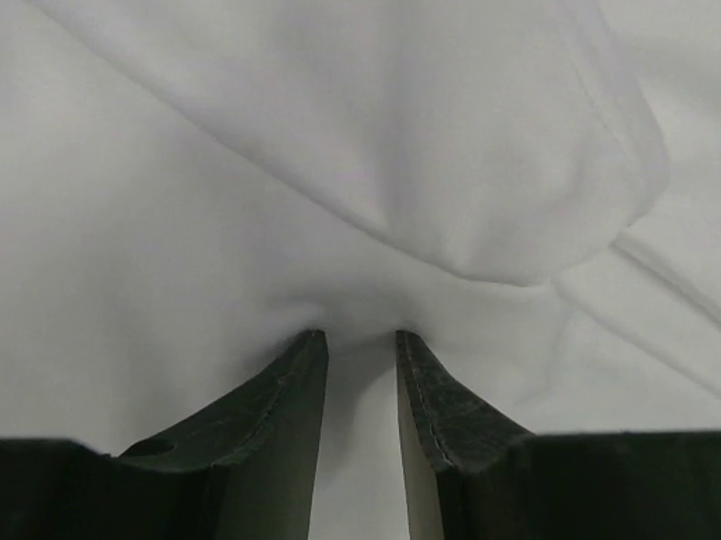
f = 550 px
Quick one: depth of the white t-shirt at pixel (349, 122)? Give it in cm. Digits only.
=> 13.9
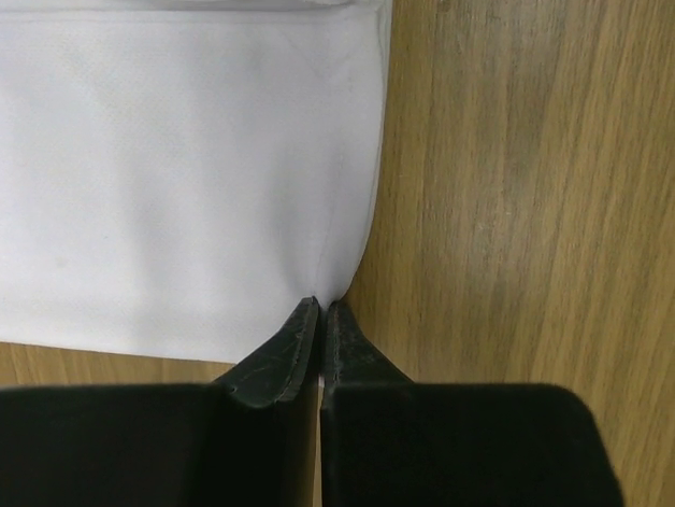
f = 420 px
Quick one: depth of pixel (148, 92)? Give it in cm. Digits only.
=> 13.6
